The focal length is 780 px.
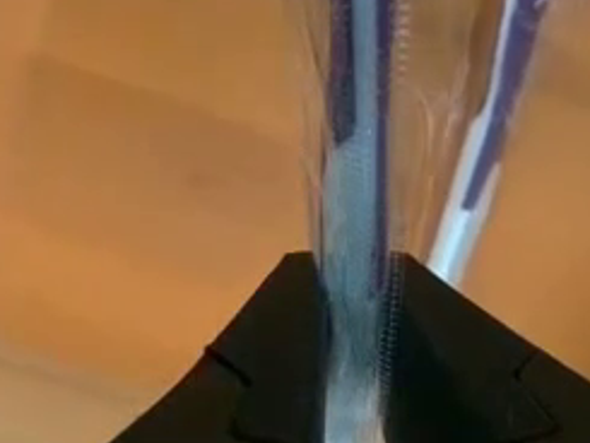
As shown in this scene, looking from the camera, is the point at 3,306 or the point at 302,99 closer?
the point at 302,99

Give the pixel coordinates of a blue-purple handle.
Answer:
[355,1]

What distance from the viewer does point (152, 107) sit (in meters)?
0.176

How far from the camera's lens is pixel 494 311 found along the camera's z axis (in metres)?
0.202

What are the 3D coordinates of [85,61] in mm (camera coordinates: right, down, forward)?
(-46, -35, 171)

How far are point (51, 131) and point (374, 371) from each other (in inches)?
4.43

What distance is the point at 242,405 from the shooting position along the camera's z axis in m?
0.066

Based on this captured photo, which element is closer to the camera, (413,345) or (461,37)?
(413,345)

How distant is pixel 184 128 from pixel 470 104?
64 mm

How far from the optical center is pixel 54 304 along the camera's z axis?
0.208m

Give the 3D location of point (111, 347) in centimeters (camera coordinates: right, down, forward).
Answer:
(-4.9, 3.4, 21.5)

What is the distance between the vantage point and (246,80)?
172mm

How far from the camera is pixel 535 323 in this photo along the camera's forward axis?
20.4 centimetres

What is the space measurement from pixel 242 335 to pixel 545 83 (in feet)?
0.375

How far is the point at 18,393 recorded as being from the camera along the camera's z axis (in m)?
0.226

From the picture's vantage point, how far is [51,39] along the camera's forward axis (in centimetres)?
16.9

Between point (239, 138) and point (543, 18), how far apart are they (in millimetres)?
71

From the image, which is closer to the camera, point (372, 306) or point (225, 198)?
point (372, 306)
